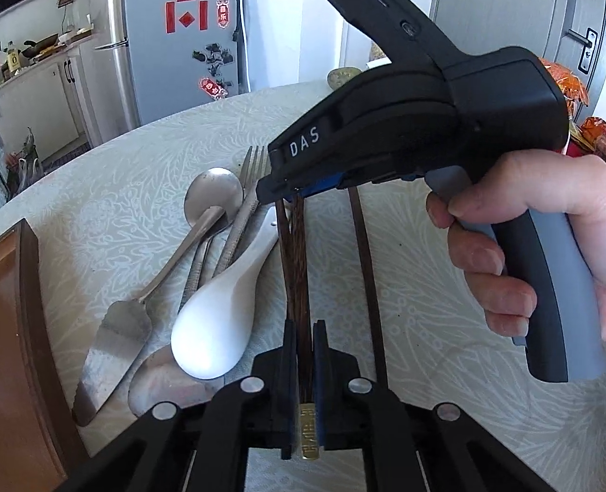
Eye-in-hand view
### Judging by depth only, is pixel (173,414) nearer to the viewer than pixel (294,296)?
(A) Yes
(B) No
(A) Yes

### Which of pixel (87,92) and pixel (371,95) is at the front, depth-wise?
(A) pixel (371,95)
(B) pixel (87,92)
(A) pixel (371,95)

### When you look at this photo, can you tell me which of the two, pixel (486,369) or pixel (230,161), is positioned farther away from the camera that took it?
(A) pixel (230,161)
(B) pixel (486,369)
(A) pixel (230,161)

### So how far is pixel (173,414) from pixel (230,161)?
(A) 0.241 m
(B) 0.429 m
(A) 0.241 m

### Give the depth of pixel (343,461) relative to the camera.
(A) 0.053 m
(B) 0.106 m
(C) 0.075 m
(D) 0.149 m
(B) 0.106 m

